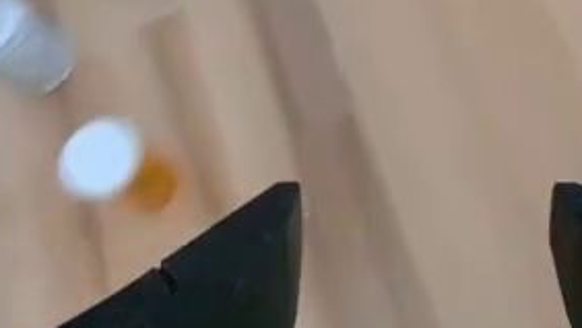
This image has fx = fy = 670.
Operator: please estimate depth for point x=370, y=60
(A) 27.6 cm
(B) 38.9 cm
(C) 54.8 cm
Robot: (B) 38.9 cm
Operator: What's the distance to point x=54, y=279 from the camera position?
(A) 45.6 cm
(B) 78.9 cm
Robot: (A) 45.6 cm
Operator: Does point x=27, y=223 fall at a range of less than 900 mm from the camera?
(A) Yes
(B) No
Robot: (A) Yes
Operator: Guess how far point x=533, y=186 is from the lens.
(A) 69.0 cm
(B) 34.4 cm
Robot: (B) 34.4 cm
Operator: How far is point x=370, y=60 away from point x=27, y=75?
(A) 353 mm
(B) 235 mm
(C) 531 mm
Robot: (B) 235 mm
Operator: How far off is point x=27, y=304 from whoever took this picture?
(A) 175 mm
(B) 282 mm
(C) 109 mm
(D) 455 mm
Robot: (D) 455 mm
